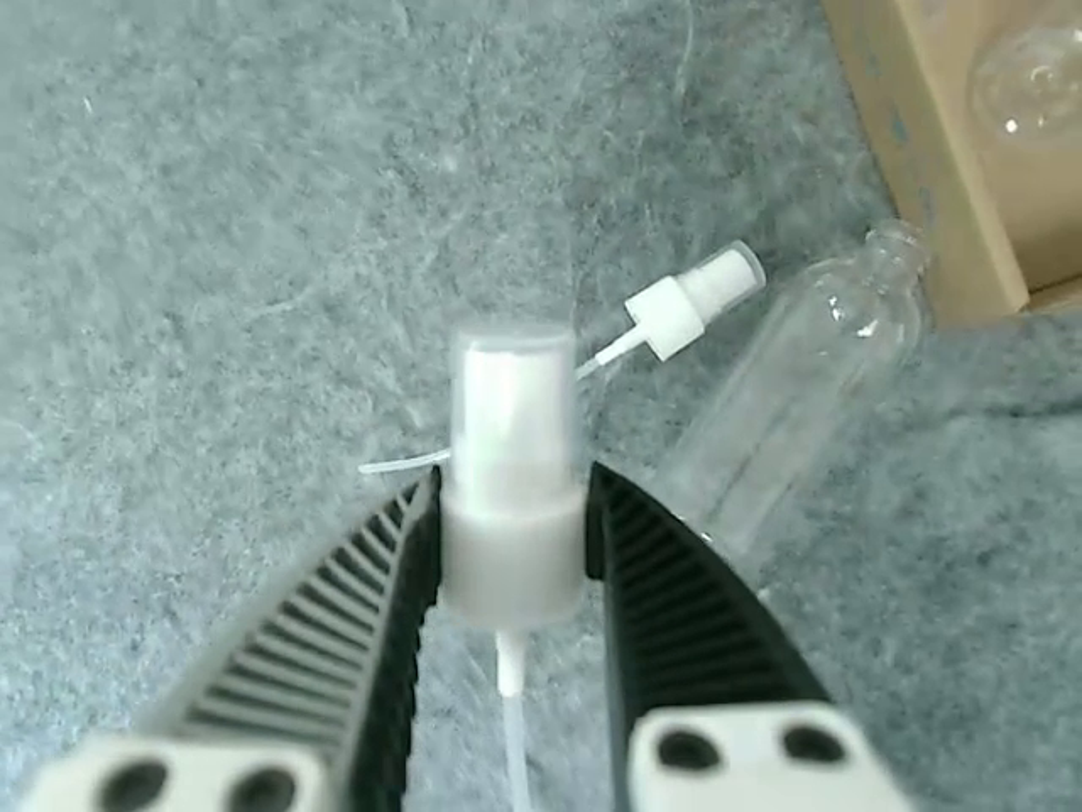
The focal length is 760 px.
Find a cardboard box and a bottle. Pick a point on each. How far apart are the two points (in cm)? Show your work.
Cardboard box: at (986, 212), depth: about 19.4 cm
Bottle: at (847, 320), depth: about 24.0 cm
Gap across the image: about 2.7 cm
Depth gap = 24.0 - 19.4 = 4.6 cm
Total distance = sqrt(gap across the image^2 + depth gap^2) = sqrt(2.7^2 + 4.6^2) = 5.3 cm
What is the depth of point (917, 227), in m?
0.23
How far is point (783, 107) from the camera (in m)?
0.24
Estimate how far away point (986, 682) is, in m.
0.24
